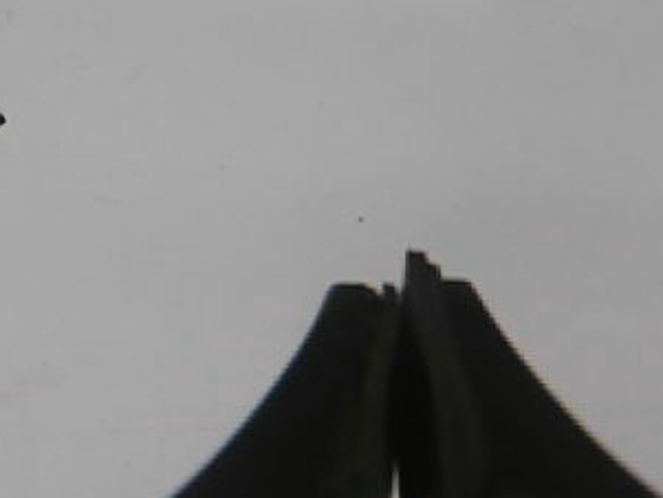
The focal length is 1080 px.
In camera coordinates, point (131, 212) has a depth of 15 in.
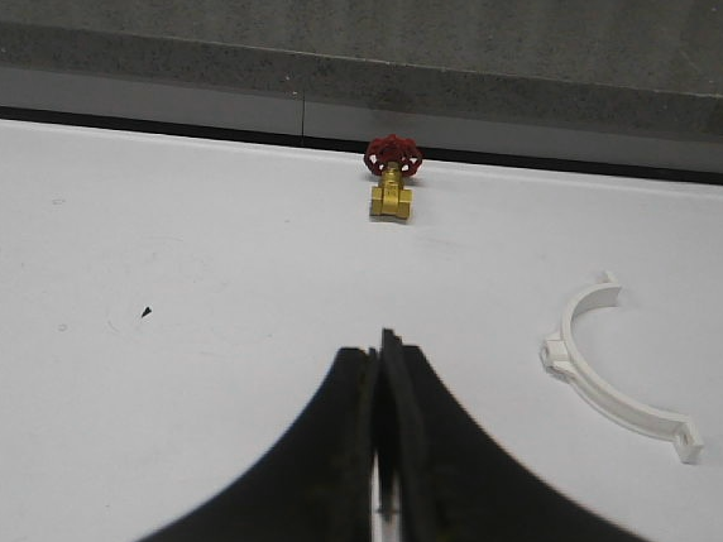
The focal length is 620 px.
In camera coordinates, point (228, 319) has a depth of 17 in.
